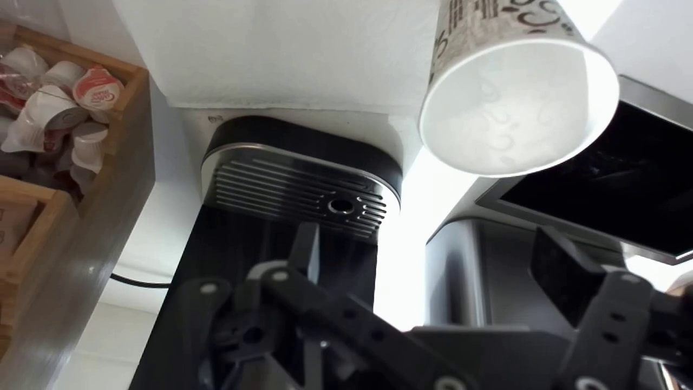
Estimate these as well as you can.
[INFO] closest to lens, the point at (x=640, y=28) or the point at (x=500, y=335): point at (x=500, y=335)
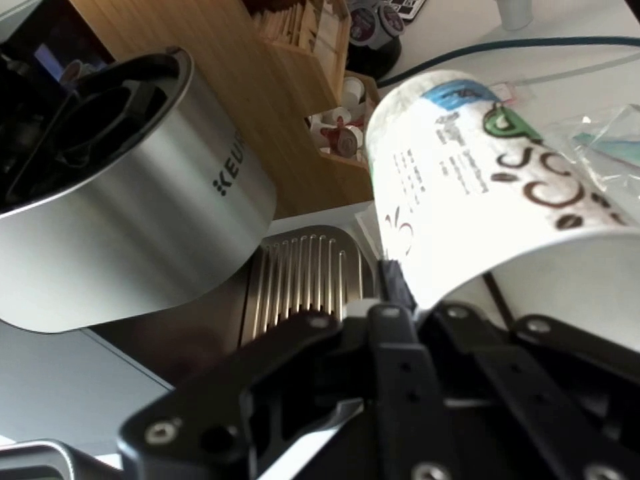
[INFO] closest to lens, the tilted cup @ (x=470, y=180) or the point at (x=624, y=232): point at (x=624, y=232)
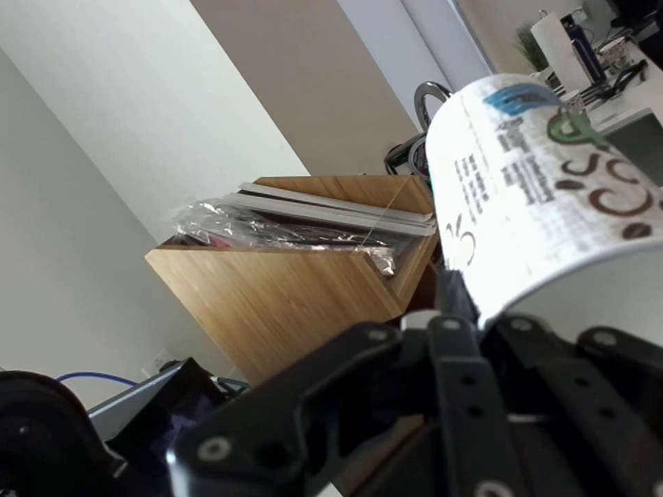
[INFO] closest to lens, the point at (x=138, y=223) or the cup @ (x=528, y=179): cup @ (x=528, y=179)
